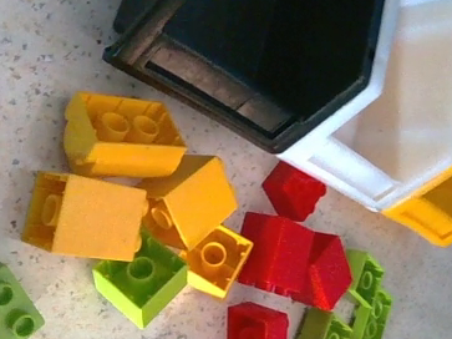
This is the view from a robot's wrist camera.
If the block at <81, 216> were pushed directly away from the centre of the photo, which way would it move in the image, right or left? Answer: Left
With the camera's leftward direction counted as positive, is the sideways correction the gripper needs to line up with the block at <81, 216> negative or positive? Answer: Positive
